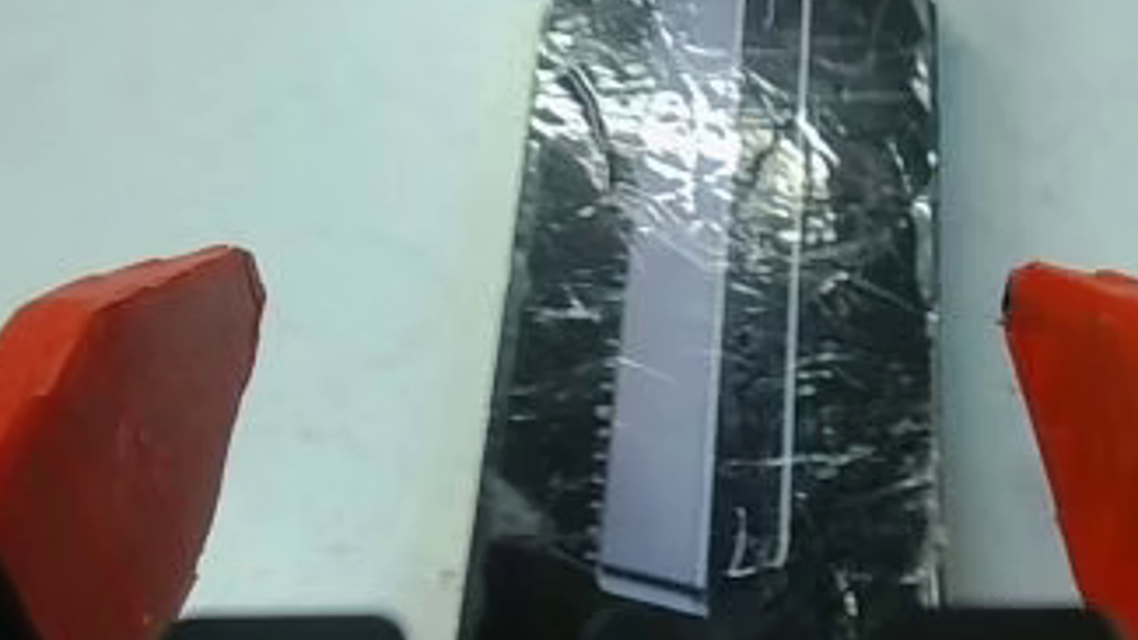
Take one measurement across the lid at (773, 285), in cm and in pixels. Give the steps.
Real span ≈ 5.2 cm
Edges: (509, 285), (936, 285)
Apparent span = 936 - 509 = 427 px
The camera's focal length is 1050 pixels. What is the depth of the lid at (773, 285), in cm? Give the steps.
Depth = focal length * real span / apparent span = 1050 * 5.2 / 427 = 12.8 cm
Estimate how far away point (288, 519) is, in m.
0.154
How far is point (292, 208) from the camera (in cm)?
17.0
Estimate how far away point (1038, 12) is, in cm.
15.9
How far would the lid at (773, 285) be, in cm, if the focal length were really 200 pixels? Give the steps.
Depth = focal length * real span / apparent span = 200 * 5.2 / 427 = 2.4 cm
